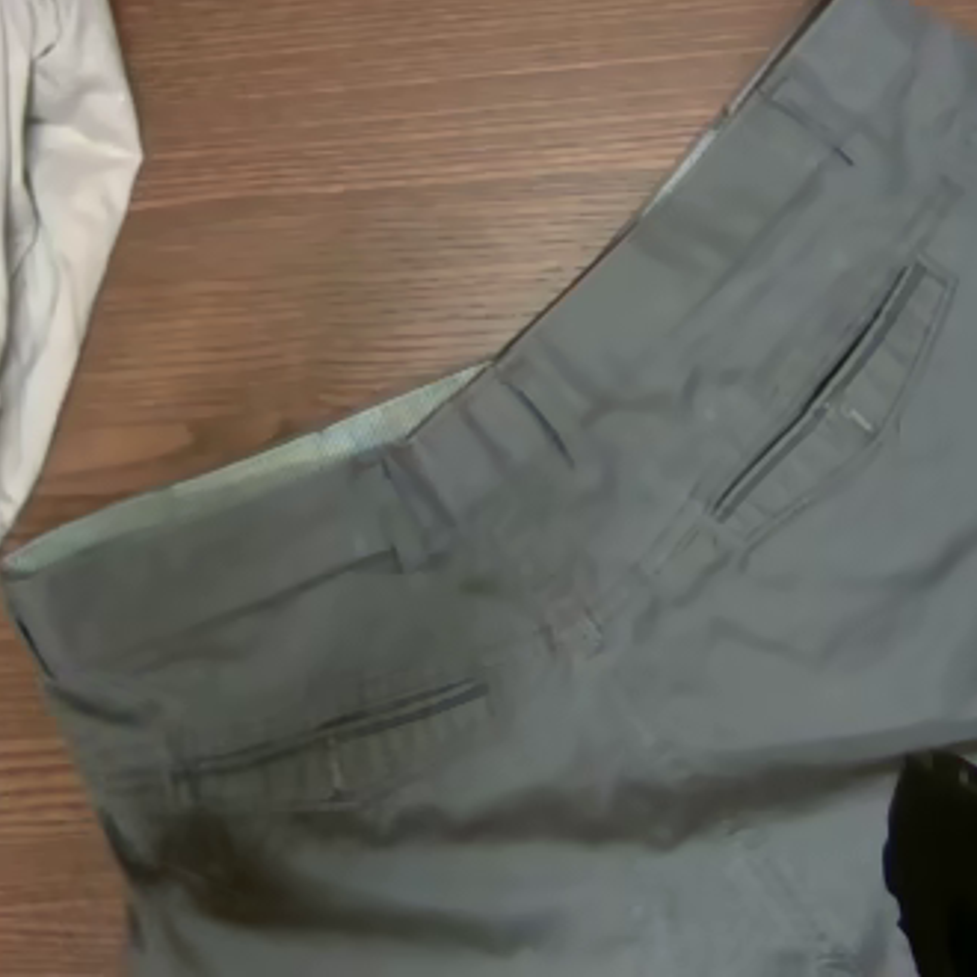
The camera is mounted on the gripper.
- the mid-grey woven shorts at pixel (898,484) separation from fingertips (mm): 342
- the slit back pocket at pixel (833,433) lateral side: right
